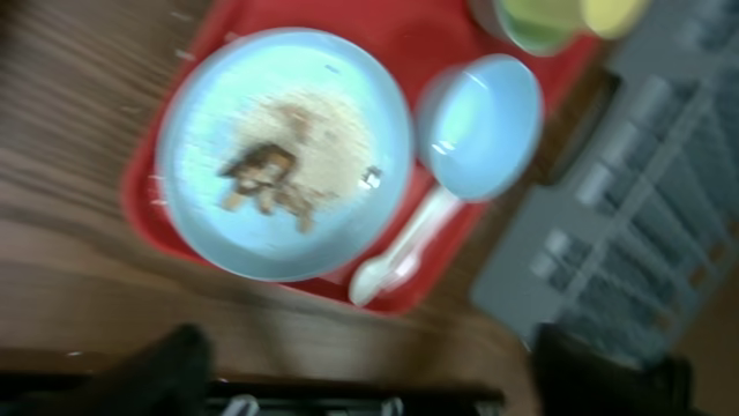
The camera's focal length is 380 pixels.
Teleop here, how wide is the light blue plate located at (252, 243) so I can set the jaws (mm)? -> For the light blue plate located at (252, 243), the width is 182mm.
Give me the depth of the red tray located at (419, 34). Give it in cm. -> The red tray located at (419, 34) is at a depth of 29.3cm.
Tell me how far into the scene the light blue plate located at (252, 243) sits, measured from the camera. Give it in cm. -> The camera sees the light blue plate located at (252, 243) at a depth of 29.0cm.
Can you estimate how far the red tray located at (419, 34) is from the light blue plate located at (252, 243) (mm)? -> From the light blue plate located at (252, 243) to the red tray located at (419, 34) it is 209mm.
